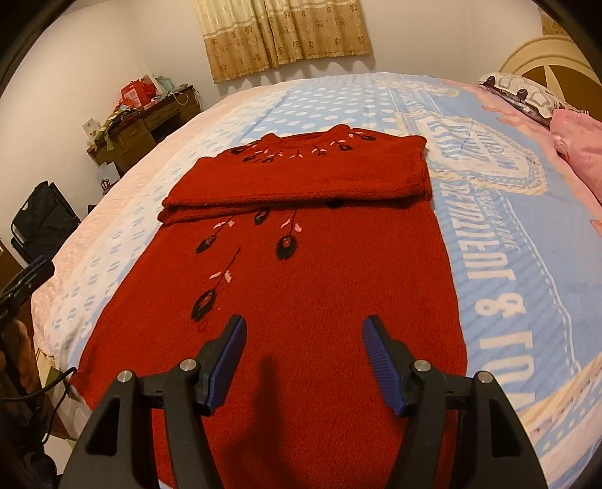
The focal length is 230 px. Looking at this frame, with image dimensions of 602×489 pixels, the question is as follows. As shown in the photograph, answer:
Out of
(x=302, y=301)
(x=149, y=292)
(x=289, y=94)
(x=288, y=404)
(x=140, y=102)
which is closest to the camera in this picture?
(x=288, y=404)

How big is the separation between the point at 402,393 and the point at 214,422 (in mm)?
118

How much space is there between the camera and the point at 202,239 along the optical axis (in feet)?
0.824

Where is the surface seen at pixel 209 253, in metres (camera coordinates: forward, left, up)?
(0.229, 0.100, 0.006)

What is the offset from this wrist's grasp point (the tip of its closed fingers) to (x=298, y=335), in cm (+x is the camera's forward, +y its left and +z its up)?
(1.8, 0.5, -1.5)

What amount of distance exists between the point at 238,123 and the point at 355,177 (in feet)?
1.703

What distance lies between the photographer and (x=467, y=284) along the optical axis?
14.4 cm

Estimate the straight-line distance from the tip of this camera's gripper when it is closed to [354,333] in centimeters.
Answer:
3.4

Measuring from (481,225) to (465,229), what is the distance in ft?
0.083

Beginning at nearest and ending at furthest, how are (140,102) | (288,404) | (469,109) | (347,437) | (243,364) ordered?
(347,437) < (288,404) < (243,364) < (469,109) < (140,102)

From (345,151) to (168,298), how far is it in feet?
1.020

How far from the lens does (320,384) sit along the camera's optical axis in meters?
0.120

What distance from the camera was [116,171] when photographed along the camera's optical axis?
1.404 meters

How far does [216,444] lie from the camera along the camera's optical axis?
3.90 inches

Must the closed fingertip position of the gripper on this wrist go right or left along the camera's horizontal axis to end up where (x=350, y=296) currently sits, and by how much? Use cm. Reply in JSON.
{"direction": "right", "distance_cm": 3.1}

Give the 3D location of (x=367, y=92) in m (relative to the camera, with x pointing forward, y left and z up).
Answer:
(0.590, -0.209, 0.545)

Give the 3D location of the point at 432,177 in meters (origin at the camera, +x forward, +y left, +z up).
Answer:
(0.260, -0.172, 0.109)

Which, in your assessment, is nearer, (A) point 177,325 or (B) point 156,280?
(A) point 177,325

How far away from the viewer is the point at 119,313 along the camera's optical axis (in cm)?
19.5

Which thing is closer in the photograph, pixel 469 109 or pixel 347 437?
pixel 347 437

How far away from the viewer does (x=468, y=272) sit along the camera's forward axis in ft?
0.497

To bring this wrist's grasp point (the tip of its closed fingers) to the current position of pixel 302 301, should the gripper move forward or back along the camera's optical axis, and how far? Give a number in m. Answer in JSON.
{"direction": "forward", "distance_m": 0.037}

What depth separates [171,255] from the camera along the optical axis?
24.5 centimetres

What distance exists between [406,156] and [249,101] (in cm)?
83.2

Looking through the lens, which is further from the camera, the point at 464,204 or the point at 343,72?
the point at 343,72

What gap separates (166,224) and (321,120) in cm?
39.0

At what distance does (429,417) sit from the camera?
47 millimetres
